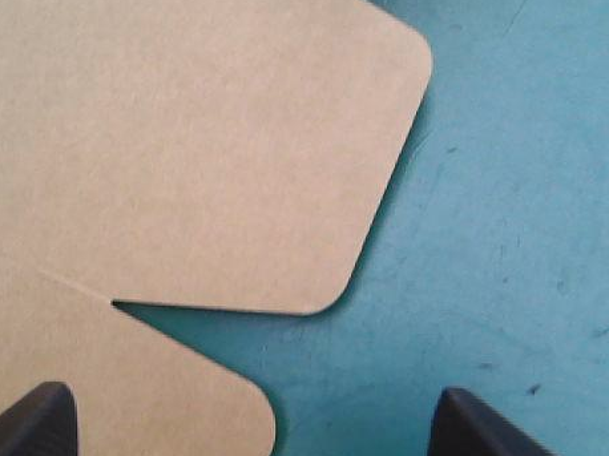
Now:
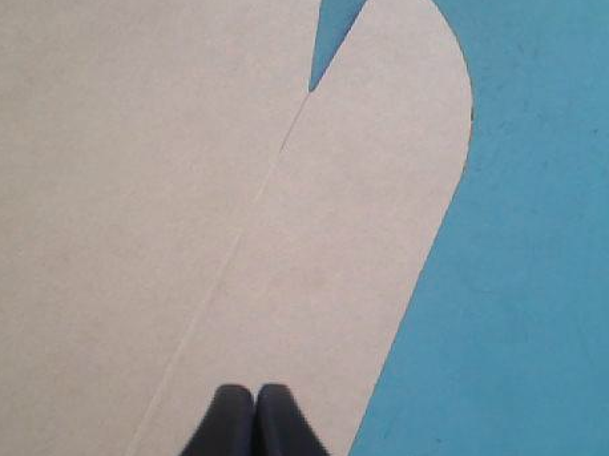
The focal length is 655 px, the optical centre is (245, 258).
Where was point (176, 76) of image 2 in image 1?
[380, 11]
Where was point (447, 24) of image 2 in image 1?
out of view
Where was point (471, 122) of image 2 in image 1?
out of view
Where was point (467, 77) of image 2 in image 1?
out of view
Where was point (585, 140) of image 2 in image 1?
out of view
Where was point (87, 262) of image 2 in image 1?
[299, 258]
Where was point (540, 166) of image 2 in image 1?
out of view
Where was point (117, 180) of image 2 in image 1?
[323, 154]
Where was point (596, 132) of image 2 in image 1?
out of view
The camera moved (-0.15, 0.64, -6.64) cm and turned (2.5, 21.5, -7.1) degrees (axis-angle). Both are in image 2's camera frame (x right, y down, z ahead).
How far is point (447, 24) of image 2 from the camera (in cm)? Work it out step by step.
Same point in image 1: out of view, so can't triangulate
Depth by eye ≈ 40.8 cm
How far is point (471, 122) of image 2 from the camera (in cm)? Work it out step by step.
Same point in image 1: out of view, so can't triangulate
Depth by eye ≈ 39.5 cm
